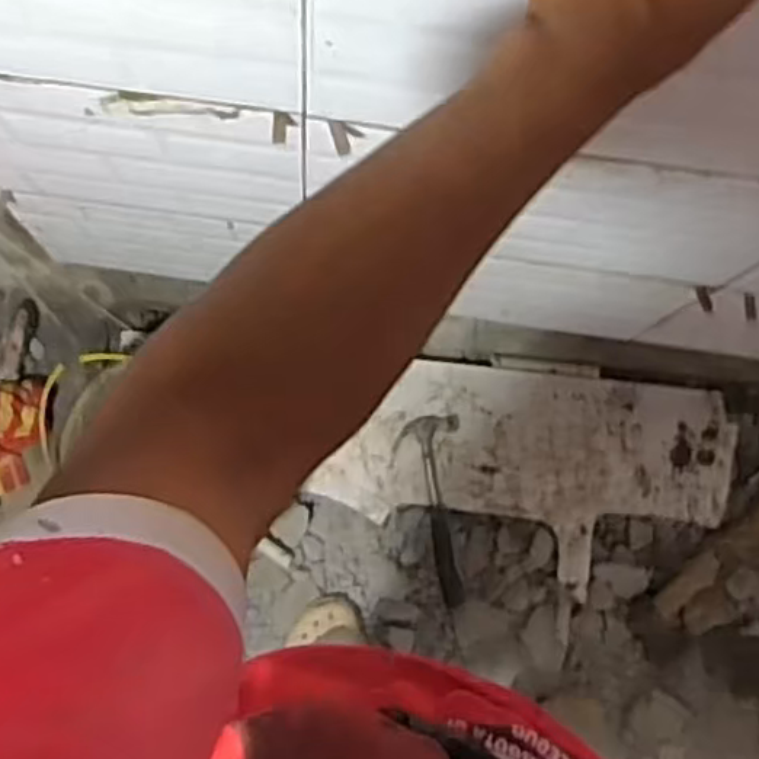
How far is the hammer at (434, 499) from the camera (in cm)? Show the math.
Edge pixels: (437, 416), (447, 609)
Physical span parallel to the image plane: about 28.0 cm
Span in pixels = sqrt((447 - 437)^2 + (609 - 416)^2) = 193 px
Focal length: about 940 px
Distance from the camera = focal length * physical span / span in pixels = 940 * 28.0 / 193 = 136.4 cm
